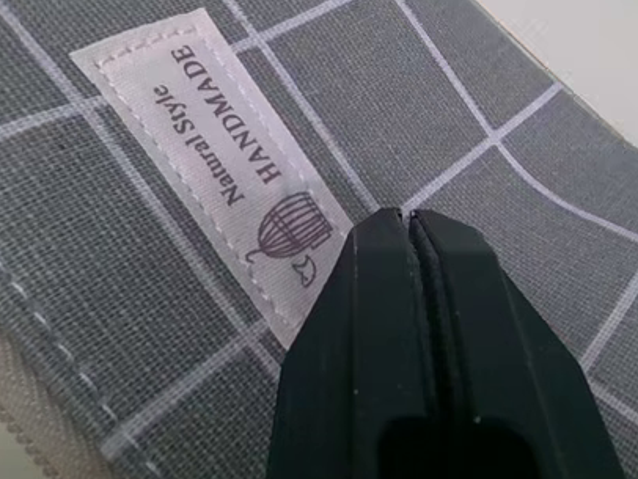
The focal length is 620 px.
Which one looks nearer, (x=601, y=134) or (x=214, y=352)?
(x=214, y=352)

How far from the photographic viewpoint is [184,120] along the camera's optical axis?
101 millimetres

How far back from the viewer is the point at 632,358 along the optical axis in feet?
0.331

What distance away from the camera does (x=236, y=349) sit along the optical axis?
9.1cm

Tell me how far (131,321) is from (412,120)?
0.066 m

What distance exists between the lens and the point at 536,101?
0.140 metres

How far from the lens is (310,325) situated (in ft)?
0.233

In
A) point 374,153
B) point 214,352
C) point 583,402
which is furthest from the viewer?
point 374,153

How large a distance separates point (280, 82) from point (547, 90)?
0.071m

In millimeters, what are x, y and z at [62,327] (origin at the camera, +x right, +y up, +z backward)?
(-33, -11, -81)

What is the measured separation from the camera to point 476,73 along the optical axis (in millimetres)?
135

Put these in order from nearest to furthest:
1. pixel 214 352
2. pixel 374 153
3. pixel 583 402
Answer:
pixel 583 402 < pixel 214 352 < pixel 374 153

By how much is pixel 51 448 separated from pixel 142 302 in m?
0.021

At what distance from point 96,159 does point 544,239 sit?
0.080 m

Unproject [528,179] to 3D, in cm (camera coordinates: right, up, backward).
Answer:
(4.3, 1.2, -12.5)

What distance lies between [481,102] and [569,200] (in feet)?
0.090

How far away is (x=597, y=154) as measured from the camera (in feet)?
0.453

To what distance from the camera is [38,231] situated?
3.32 inches

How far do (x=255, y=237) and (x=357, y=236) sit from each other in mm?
18

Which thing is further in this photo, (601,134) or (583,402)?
(601,134)

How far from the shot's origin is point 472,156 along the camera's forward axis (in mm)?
123

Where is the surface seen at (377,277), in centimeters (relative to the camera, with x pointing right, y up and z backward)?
(0.7, -0.4, -7.5)
